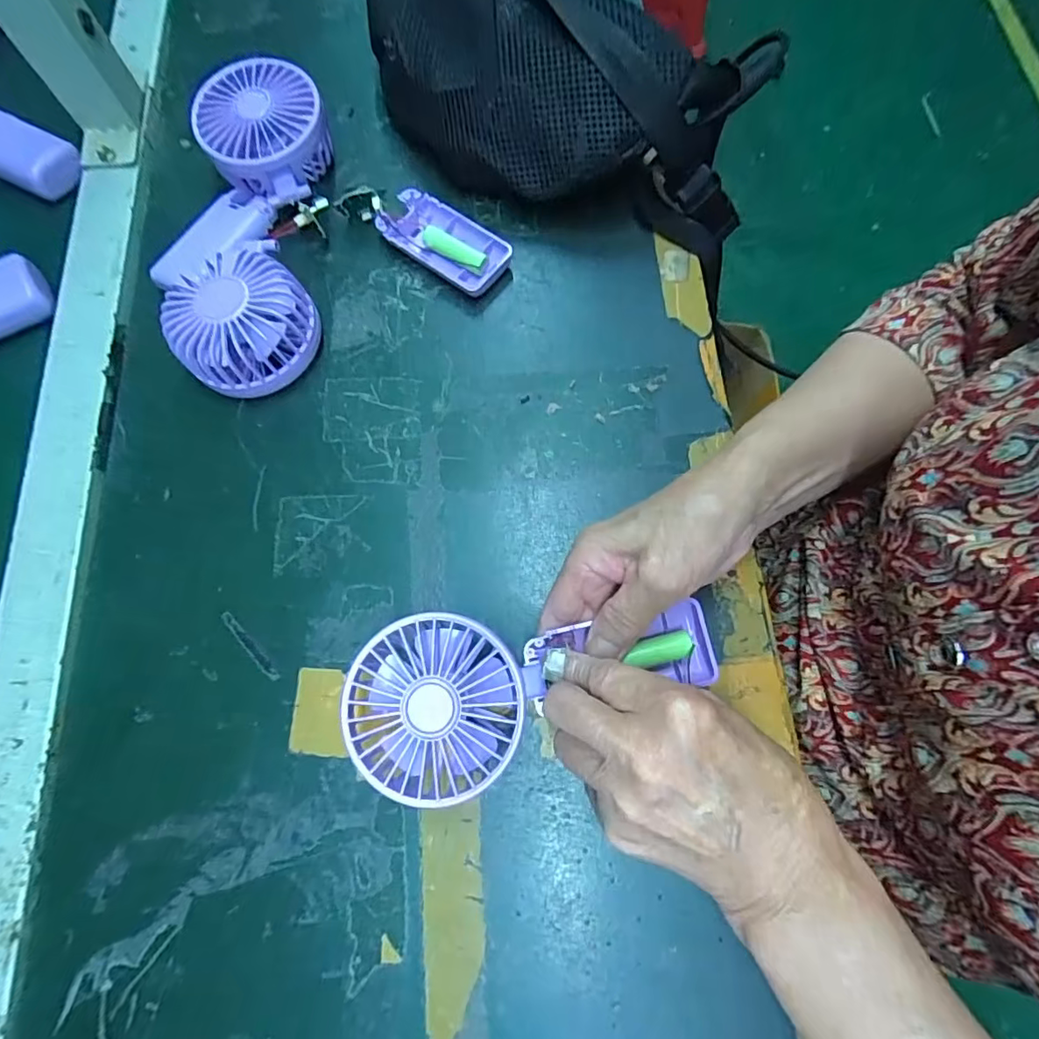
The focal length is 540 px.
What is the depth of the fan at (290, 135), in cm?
36.8
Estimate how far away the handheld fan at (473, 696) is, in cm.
26.9
